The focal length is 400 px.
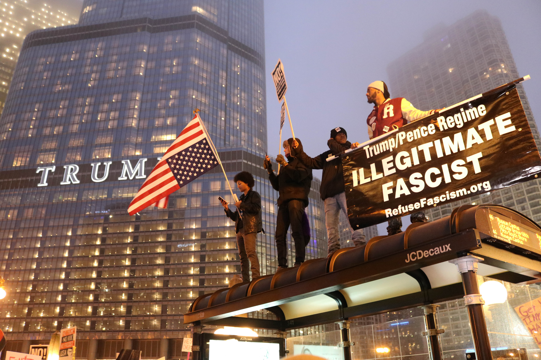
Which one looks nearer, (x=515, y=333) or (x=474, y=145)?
(x=474, y=145)

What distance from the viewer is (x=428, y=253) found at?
15.5ft

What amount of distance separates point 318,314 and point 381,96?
5.12 m

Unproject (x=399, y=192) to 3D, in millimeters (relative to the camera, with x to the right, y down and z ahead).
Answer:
(1925, 188, 6027)

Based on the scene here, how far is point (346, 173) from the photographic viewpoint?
22.7 feet

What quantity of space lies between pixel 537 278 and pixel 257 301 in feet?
14.5

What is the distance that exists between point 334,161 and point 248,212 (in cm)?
281

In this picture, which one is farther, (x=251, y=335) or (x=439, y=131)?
(x=251, y=335)

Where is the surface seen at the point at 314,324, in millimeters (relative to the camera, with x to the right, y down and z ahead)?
(1026, 3375, 9414)

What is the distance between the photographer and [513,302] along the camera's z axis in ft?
29.2

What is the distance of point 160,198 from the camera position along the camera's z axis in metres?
11.6

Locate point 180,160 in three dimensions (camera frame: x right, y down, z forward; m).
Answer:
(-2.56, -0.56, 11.46)

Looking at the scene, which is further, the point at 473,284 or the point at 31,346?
the point at 31,346

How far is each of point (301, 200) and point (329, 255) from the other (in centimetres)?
265

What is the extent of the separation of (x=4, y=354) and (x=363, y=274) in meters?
48.9

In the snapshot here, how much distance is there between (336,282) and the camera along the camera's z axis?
579 centimetres

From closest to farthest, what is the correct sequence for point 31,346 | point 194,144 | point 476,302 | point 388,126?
point 476,302, point 388,126, point 194,144, point 31,346

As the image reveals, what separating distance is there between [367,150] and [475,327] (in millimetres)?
3218

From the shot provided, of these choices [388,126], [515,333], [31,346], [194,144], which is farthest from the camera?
[31,346]

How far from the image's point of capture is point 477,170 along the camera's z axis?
17.3 ft

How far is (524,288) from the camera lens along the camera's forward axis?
874 centimetres

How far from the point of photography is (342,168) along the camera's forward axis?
7.67 m

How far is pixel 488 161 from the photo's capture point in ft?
17.1
